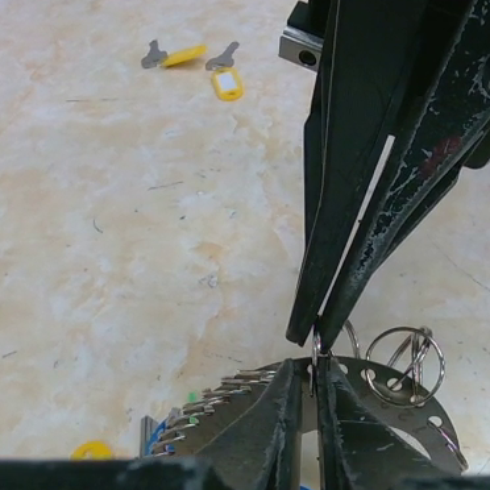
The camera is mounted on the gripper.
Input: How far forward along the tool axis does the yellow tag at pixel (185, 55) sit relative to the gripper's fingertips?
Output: 16 in
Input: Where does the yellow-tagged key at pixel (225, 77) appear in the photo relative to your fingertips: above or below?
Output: above
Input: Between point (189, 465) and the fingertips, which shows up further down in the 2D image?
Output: point (189, 465)
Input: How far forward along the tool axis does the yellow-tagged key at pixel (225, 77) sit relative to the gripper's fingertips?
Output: 14 in
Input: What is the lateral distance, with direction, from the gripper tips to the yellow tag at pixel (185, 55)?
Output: 5 in to the left
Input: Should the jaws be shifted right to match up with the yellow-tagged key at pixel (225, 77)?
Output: no
